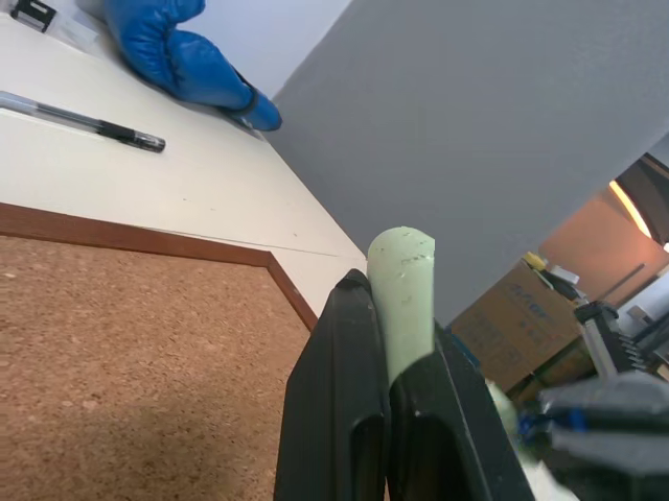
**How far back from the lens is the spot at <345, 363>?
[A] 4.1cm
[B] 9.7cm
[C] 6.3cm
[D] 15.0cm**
[C]

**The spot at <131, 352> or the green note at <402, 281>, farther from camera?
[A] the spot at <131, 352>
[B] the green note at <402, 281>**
[A]

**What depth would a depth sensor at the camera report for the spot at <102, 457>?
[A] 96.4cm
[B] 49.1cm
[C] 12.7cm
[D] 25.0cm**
[C]

